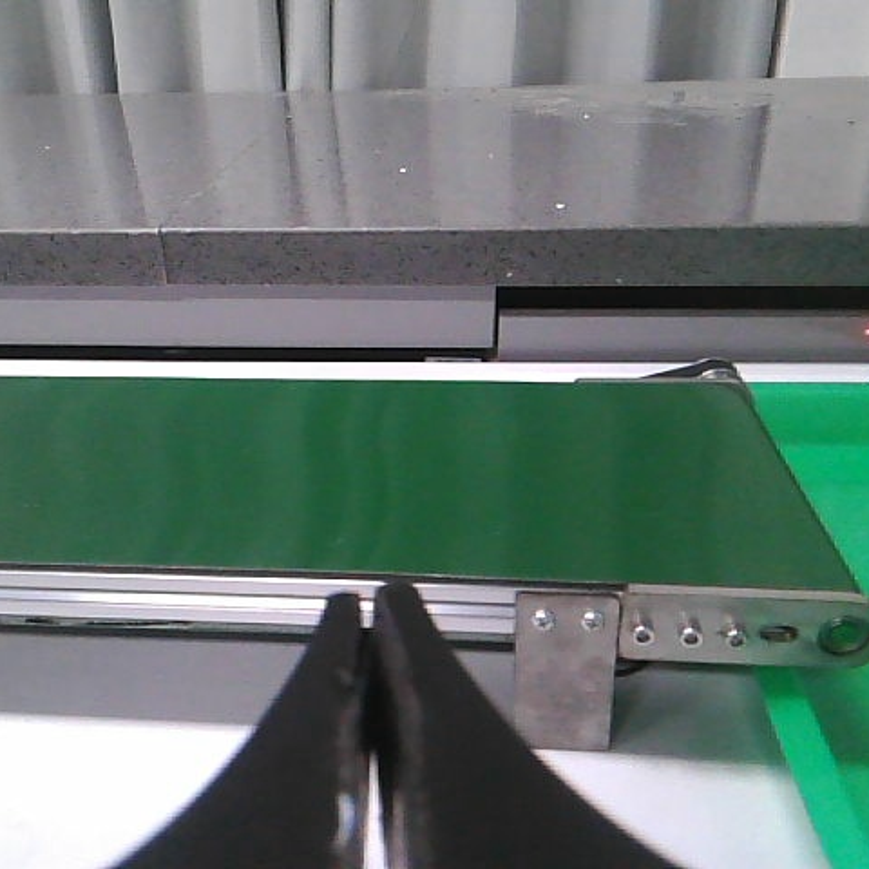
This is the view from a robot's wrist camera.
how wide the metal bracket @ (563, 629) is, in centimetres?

About 3.2 cm across.

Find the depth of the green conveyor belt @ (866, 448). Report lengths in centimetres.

That's 48.4 cm.

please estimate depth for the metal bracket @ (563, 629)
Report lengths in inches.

About 11.6 in from the camera.

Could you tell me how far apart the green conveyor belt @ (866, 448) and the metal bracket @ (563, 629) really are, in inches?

Around 11.2 in.

